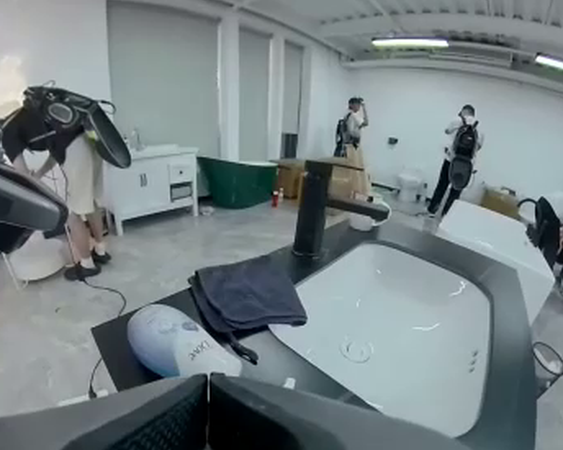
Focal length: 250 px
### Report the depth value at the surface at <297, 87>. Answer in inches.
About 177.0 inches from the camera.

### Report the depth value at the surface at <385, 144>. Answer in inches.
About 196.4 inches from the camera.

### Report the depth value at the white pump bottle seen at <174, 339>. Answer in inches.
About 7.7 inches from the camera.

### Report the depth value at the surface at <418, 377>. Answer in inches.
About 10.7 inches from the camera.

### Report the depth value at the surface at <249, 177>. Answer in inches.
About 128.1 inches from the camera.

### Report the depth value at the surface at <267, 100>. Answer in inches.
About 158.1 inches from the camera.

